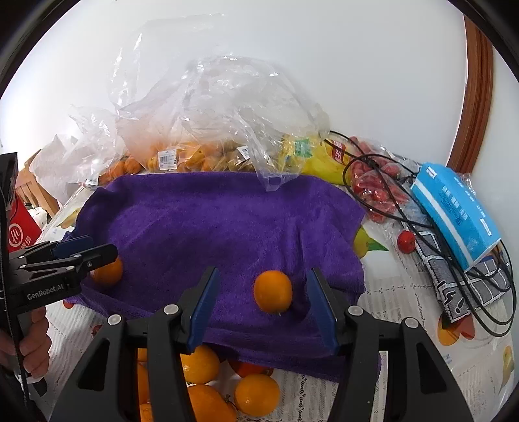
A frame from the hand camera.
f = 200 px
Q: Which one's further back, the purple towel at column 172, row 226 or the orange at column 272, row 286? Use a full sentence.
A: As for the purple towel at column 172, row 226 and the orange at column 272, row 286, the farther away is the purple towel.
Q: gripper aperture needed for the orange at column 272, row 286? Use a full sentence.
A: The true width of the orange at column 272, row 286 is 0.031 m.
Q: Estimate how far the orange at column 272, row 286 lies from the purple towel at column 172, row 226 in the physical scene. Use a full sentence.
A: The distance separating the purple towel at column 172, row 226 and the orange at column 272, row 286 is roughly 0.160 m.
